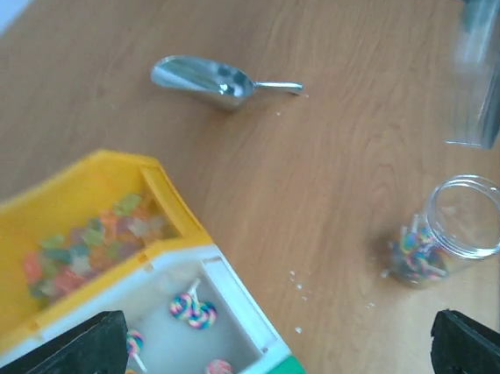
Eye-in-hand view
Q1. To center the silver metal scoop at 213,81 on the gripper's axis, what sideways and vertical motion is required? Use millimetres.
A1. left 80 / up 39

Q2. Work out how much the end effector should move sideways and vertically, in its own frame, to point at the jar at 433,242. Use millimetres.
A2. right 118 / down 62

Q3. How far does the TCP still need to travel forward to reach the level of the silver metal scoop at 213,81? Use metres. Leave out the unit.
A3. 0.364

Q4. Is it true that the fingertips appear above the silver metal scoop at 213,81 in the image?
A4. no

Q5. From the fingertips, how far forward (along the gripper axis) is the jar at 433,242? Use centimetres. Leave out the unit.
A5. 15.6

